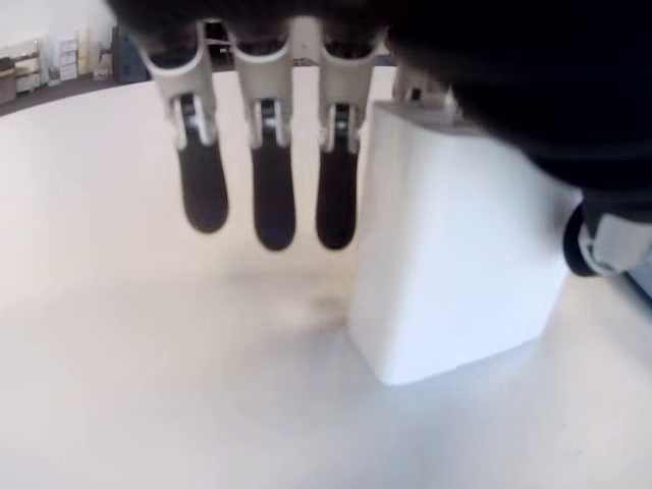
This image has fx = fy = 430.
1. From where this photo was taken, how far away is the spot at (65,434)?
3.1 in
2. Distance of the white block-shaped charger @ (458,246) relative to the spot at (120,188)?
6.7 in
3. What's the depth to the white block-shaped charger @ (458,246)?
3.3 in
